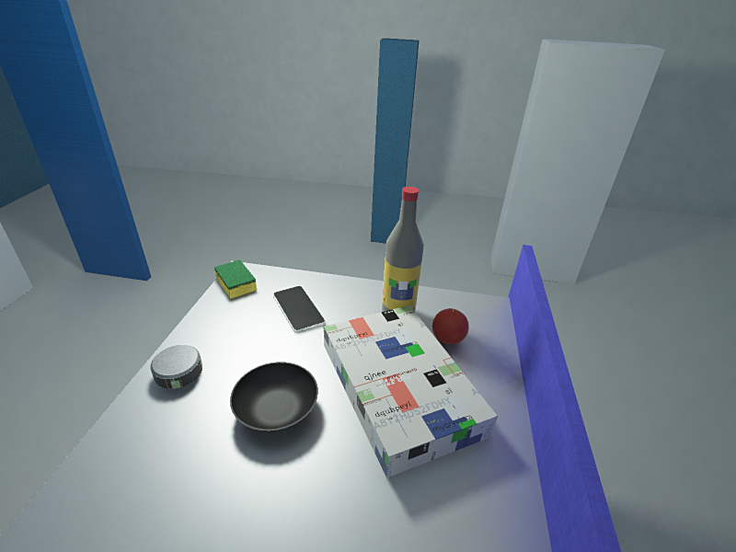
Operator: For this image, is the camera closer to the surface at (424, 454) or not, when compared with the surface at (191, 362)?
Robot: yep
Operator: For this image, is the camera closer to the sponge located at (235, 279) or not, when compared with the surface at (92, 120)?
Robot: yep
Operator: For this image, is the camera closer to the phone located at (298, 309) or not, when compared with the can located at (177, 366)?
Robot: nope
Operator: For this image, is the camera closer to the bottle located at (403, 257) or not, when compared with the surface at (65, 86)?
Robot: yep
